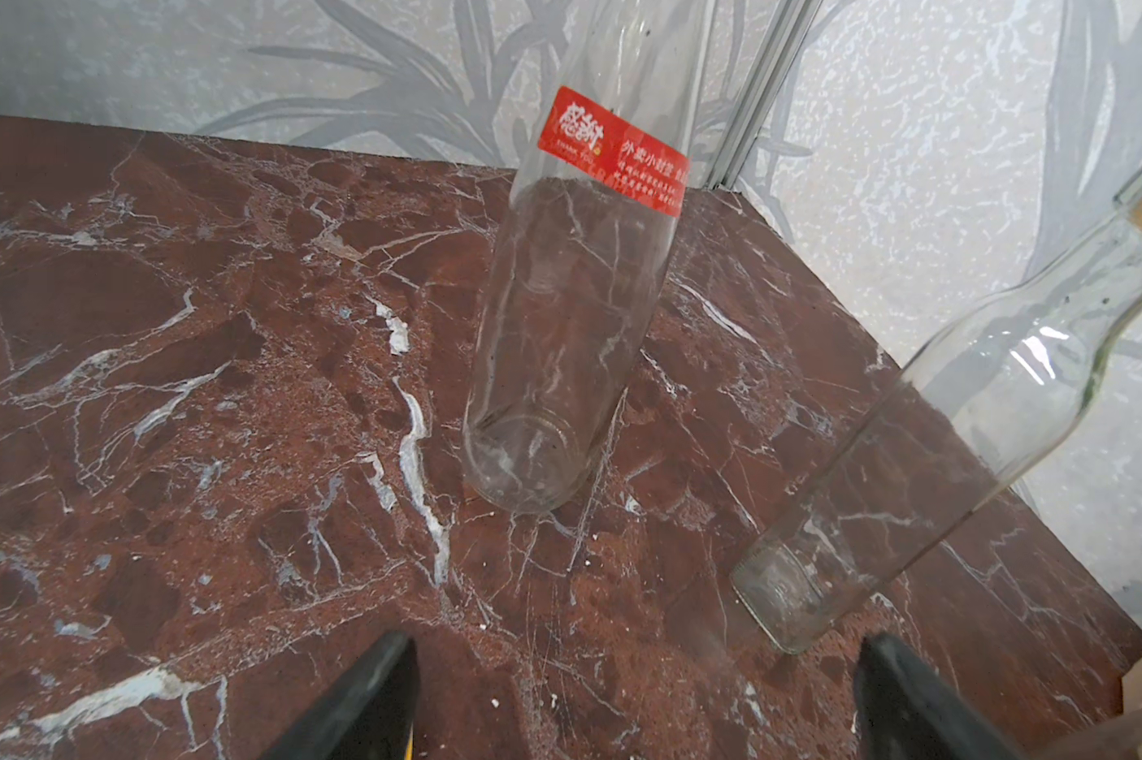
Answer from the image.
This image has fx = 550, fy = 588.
(1) Q: distance between the bottle @ (986, 401) and the red label @ (584, 137)?
[A] 19.7 inches [B] 11.5 inches [C] 6.7 inches [D] 33.9 inches
Solution: C
(2) Quick question, how long is the red label?
[A] 4.0 inches [B] 2.0 inches
Solution: B
(3) Guess how far the bottle @ (986, 401) is from the lens.
[A] 7.9 inches [B] 29.4 inches [C] 15.3 inches [D] 56.6 inches
Solution: A
